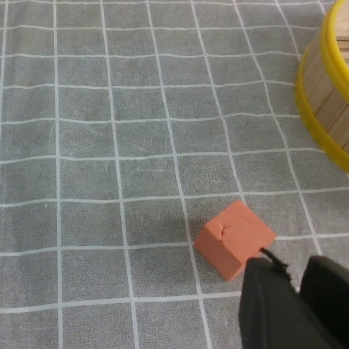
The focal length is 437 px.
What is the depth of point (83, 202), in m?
0.329
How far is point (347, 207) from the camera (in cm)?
34.7
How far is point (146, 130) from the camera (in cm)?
37.1
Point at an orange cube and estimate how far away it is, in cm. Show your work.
Position in the image: (232, 238)
Edges: (208, 262), (256, 216)
Size in pixels = √((256 − 208)² + (262 − 216)²) = 66 px
Physical size ≈ 4.6 cm
Depth = focal length × physical size / size in pixels = 437 × 4.6 / 66 = 30.5 cm
